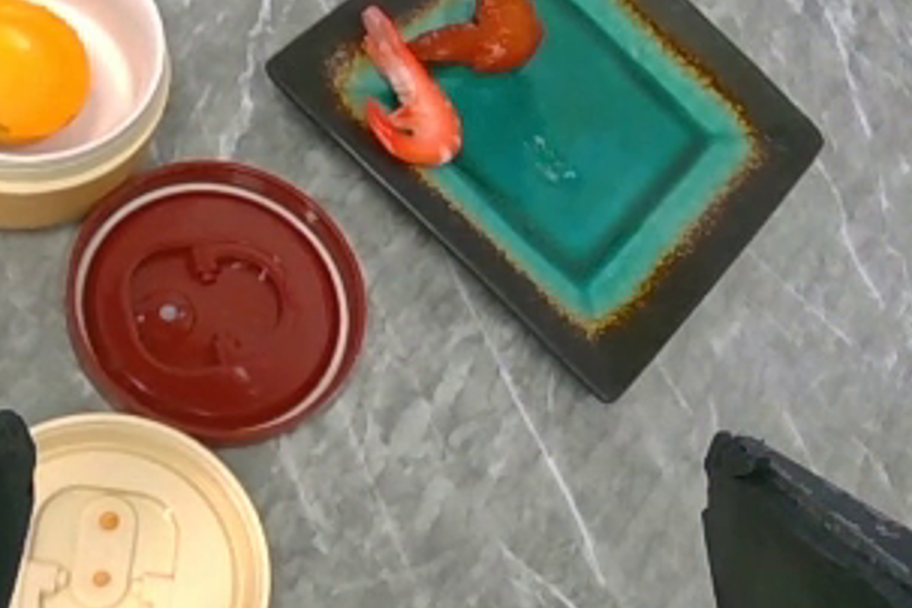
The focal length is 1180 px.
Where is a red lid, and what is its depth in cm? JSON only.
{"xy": [218, 299], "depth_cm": 47.4}
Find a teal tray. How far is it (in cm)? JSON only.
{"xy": [627, 164], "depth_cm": 56.4}
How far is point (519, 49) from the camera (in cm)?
55.4
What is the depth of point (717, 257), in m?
0.551
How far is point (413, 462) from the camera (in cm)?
48.1
